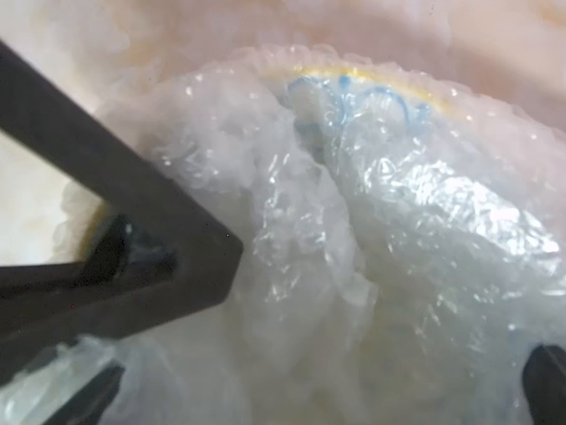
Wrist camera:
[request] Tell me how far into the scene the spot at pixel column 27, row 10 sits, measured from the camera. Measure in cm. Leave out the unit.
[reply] 22.4
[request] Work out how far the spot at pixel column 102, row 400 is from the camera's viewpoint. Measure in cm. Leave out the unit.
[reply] 9.1
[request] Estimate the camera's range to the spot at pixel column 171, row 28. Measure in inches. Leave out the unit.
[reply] 7.8
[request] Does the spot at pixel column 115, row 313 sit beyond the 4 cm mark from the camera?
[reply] Yep.
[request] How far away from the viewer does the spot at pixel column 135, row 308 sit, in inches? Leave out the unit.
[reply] 3.9
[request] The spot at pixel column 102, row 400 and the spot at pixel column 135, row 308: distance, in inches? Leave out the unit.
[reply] 0.6
